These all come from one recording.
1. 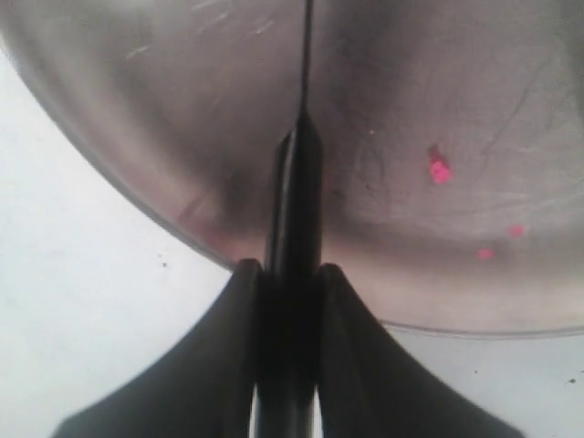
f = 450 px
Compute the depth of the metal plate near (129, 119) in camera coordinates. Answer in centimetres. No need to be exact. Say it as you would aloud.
thirteen centimetres
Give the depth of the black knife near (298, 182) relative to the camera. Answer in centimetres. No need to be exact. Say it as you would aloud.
eleven centimetres
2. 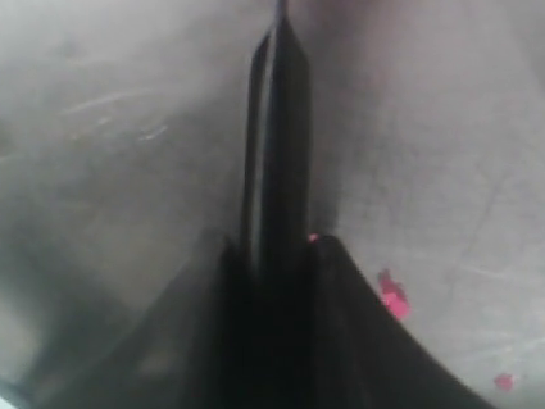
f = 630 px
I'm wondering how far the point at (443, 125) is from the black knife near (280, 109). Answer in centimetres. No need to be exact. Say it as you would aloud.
three centimetres
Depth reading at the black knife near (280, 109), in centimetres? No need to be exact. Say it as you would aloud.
eleven centimetres
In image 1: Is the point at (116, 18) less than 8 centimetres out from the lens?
nope
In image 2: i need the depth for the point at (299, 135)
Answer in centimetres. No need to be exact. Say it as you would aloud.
twelve centimetres
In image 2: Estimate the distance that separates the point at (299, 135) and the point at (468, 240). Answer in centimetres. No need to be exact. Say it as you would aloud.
four centimetres
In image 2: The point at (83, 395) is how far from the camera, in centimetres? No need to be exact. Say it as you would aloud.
seven centimetres
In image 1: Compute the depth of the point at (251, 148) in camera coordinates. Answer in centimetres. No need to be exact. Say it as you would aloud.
thirteen centimetres
